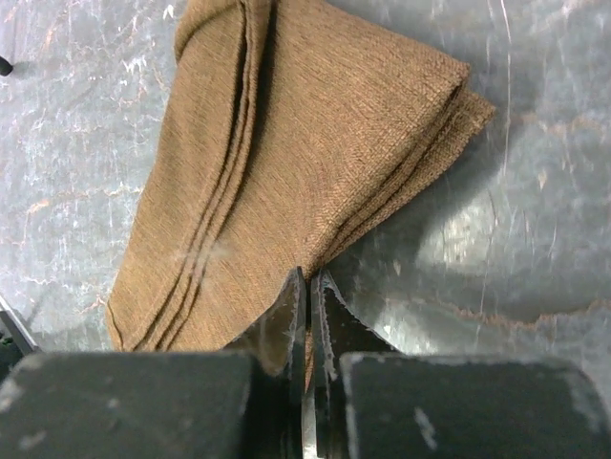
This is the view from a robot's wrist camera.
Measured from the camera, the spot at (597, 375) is 11 cm away.
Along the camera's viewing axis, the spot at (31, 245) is 48 cm out.
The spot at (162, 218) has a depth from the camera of 25 cm.
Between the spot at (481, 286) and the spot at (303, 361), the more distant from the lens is the spot at (481, 286).
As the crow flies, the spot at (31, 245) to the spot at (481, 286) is 51 cm.
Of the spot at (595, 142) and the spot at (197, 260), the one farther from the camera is the spot at (197, 260).
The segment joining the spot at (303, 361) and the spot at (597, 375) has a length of 9 cm.
